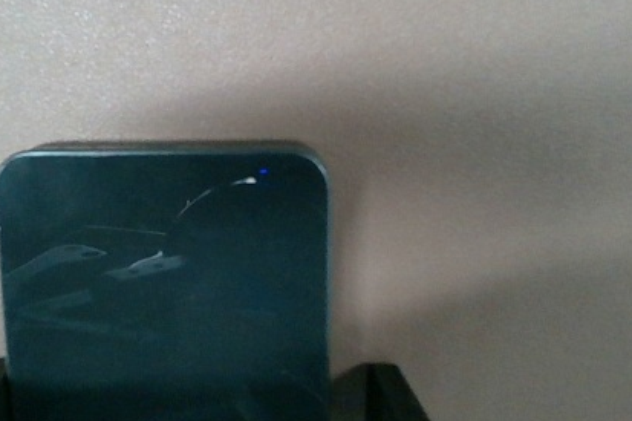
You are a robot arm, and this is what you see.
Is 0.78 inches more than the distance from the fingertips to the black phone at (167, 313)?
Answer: No.
